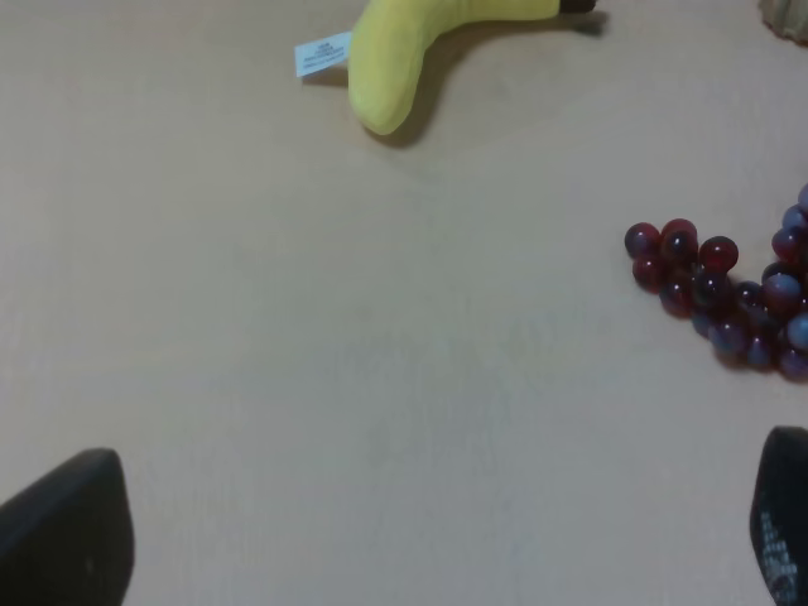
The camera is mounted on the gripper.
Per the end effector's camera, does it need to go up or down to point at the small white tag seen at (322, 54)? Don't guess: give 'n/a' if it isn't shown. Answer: up
